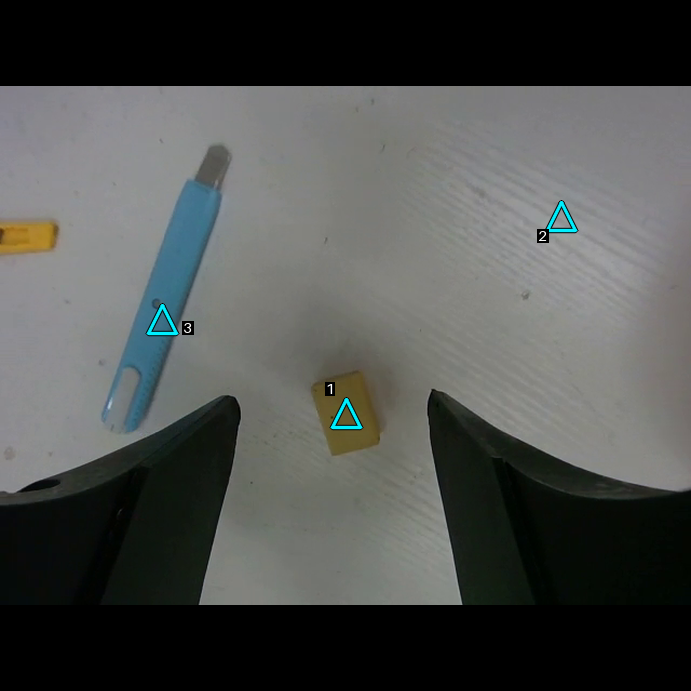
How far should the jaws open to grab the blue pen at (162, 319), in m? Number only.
0.019
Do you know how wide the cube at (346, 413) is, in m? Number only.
0.024
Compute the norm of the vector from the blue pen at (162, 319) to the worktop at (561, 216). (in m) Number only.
0.177
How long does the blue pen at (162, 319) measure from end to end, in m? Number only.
0.142
